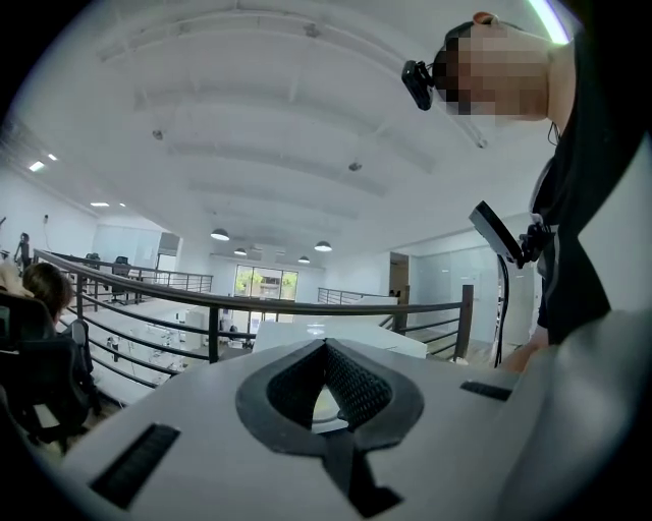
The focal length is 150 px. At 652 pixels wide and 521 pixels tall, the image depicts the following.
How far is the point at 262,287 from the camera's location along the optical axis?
22.363 ft

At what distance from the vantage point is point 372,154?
8.961 feet

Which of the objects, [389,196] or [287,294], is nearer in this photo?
[389,196]

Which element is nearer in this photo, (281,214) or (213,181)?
(213,181)

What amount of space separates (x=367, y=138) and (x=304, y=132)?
1.173m

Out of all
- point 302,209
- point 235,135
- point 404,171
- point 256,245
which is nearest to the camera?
point 235,135

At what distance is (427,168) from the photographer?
2632 mm

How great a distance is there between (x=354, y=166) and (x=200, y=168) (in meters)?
3.897

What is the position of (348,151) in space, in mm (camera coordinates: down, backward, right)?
(-2266, -2751, 465)

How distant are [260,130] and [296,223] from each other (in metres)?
3.763

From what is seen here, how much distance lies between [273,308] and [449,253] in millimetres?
5068

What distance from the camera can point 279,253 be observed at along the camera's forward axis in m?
7.104

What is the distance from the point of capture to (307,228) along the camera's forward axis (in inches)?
240.41

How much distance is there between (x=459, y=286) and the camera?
3.570m

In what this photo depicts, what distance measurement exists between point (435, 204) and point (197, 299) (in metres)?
3.920

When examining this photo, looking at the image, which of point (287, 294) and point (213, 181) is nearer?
point (213, 181)

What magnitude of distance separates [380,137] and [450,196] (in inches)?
68.45

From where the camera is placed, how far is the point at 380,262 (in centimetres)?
473.7

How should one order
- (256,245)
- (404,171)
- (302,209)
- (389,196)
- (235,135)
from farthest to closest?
(256,245) > (302,209) > (389,196) > (404,171) > (235,135)

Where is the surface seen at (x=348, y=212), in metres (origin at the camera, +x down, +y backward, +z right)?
(-1.702, -5.157, 0.783)

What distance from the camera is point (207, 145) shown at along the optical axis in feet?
7.853

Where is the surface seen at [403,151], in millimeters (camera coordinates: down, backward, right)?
(-2117, -2399, 1487)

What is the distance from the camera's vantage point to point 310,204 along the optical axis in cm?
482.2
